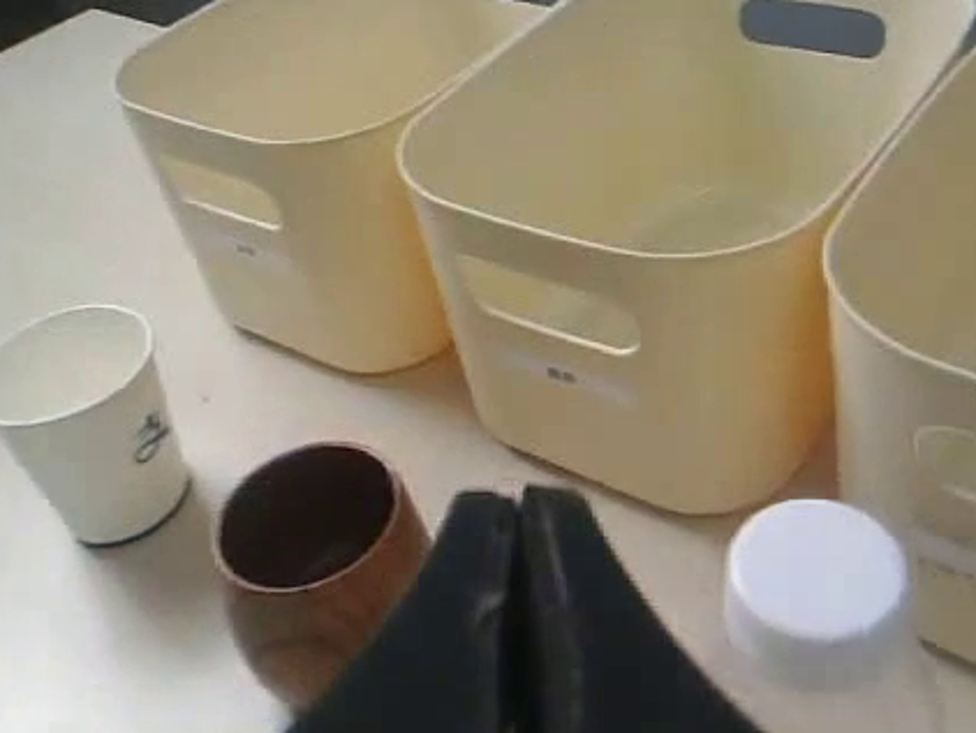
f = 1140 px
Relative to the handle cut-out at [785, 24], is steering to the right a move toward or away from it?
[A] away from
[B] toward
[B]

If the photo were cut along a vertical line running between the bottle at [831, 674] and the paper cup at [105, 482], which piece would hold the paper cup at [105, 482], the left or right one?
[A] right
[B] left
[B]

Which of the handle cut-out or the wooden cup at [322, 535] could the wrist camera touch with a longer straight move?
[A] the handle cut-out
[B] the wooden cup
[A]

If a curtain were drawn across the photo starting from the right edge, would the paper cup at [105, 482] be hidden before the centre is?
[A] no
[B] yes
[A]

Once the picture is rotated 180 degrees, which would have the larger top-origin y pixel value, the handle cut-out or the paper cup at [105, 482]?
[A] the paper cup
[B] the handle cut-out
[B]

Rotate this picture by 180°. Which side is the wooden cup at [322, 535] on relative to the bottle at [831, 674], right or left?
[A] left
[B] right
[B]

